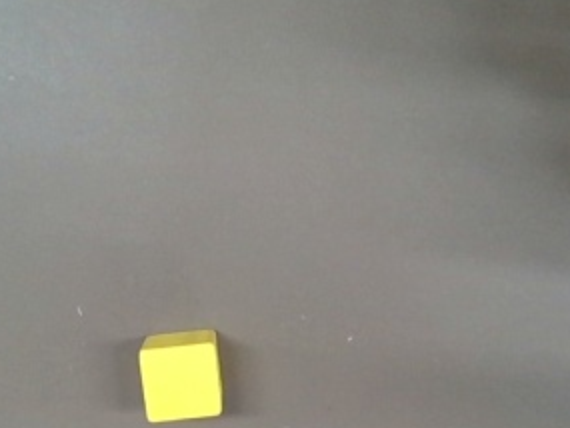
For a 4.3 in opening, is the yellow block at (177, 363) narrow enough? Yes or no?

yes

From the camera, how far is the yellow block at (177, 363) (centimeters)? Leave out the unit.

50.4

